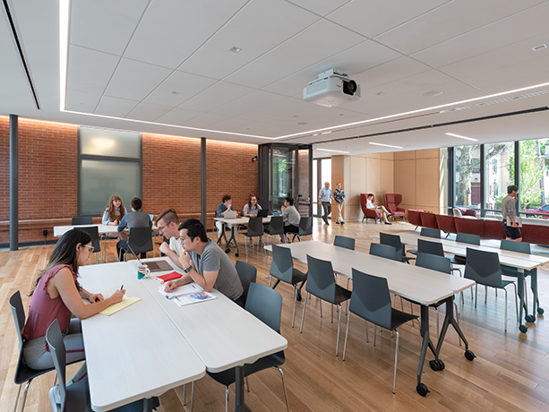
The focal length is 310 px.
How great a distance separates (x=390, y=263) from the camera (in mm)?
3728

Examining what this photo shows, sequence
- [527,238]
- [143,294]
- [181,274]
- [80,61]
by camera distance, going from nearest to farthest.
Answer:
[143,294] → [181,274] → [80,61] → [527,238]

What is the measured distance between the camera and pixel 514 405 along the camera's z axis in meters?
2.47

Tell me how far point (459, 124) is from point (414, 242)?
149 inches

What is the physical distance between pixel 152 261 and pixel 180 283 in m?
1.04

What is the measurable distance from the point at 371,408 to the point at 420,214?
884 cm

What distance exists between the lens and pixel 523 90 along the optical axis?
5.07 metres

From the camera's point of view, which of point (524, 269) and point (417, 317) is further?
point (524, 269)

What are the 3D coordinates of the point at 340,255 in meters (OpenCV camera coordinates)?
(0.84, 0.64, 4.09)

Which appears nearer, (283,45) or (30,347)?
(30,347)

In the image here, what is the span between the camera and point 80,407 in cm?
150

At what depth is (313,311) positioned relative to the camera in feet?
13.6

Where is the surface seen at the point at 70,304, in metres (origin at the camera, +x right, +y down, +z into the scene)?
(-1.30, 0.62, 1.85)

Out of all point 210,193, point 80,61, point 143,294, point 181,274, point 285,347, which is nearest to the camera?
point 285,347

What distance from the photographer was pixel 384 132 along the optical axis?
8.53m

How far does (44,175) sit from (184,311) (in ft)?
25.2

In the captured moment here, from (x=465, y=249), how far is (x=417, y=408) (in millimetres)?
2949

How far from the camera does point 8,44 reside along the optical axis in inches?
125

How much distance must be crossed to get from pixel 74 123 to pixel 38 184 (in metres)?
1.82

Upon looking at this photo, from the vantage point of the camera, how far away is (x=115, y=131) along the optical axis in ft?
27.6

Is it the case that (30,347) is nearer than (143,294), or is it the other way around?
(30,347)

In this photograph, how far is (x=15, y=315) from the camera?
1.75m

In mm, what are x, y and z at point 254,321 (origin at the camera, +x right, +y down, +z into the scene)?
(-133, 744, 1978)
